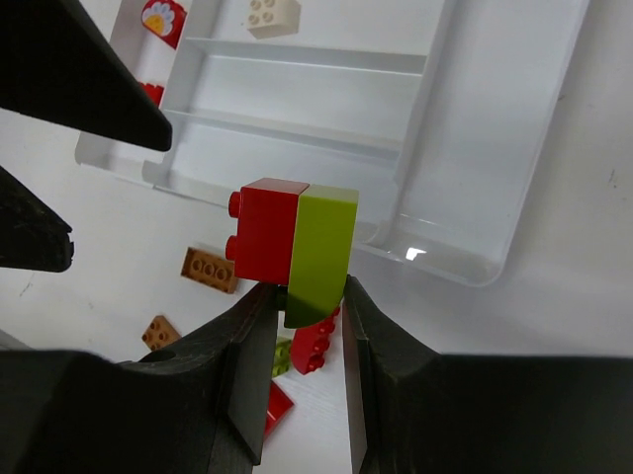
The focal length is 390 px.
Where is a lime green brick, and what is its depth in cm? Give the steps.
Pixel: (326, 211)
Edge pixels: (293, 254), (348, 262)
Size in the image = √((348 - 293)² + (262 - 254)²) = 56 px
Actual size ≈ 1.8 cm
Depth = focal length × actual size / size in the image = 390 × 1.8 / 56 = 12.5 cm
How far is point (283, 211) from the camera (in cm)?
12.7
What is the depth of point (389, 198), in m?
0.336
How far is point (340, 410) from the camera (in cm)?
33.4
